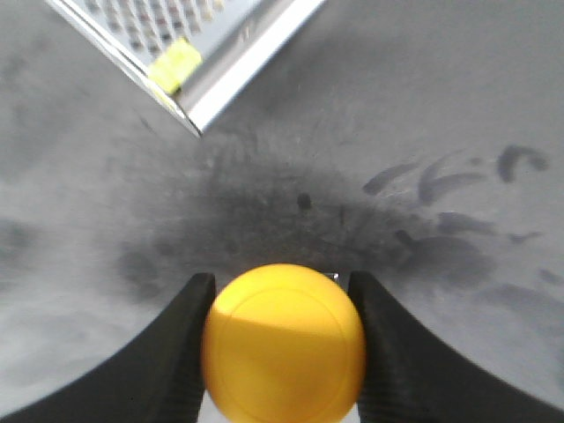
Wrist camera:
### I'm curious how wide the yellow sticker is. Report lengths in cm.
1.3 centimetres.

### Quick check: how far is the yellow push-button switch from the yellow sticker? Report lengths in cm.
10.4 centimetres.

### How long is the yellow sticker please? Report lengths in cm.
1.9 centimetres.

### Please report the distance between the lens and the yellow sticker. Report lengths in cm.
15.2 centimetres.

